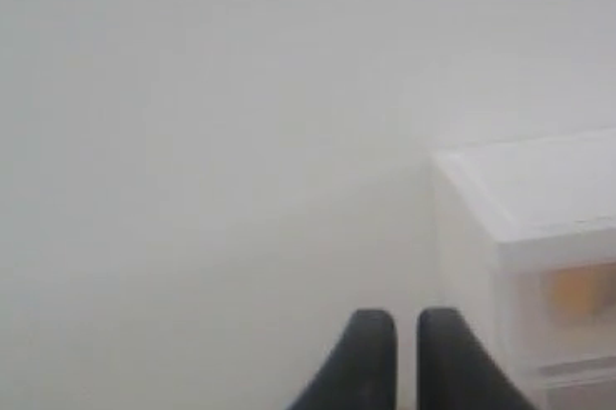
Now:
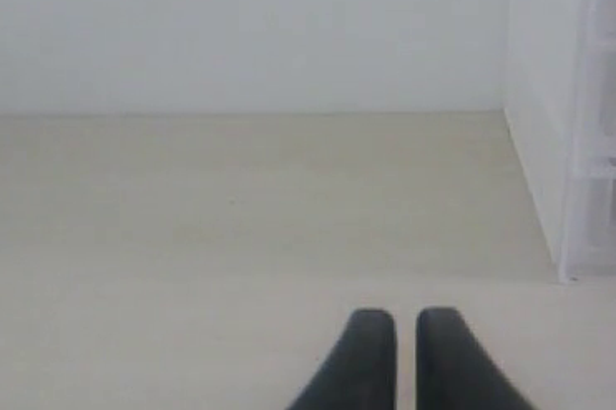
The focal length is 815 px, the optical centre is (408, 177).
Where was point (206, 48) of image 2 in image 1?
[173, 385]
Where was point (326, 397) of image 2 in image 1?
on the gripper
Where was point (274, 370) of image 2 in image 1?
out of view
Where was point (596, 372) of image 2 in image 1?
out of view
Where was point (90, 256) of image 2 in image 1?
out of view
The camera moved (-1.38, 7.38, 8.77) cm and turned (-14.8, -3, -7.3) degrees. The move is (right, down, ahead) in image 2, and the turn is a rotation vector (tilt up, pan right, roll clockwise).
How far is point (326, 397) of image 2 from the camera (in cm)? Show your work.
In image 1: it moves with the camera, so can't triangulate
Depth ≈ 9.6 cm
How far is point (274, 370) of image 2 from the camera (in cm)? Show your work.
In image 1: out of view, so can't triangulate
Depth ≈ 42.0 cm
